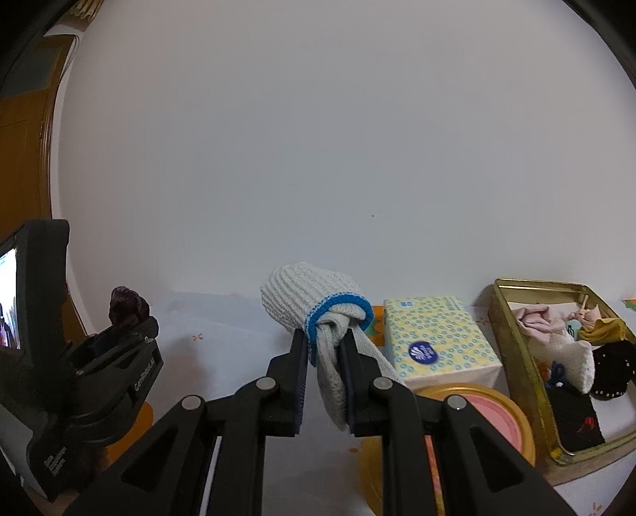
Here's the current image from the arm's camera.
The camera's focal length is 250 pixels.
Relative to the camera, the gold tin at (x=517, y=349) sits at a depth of 159 mm.
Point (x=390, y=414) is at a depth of 64 mm.
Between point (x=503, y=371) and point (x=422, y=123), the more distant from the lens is point (x=422, y=123).
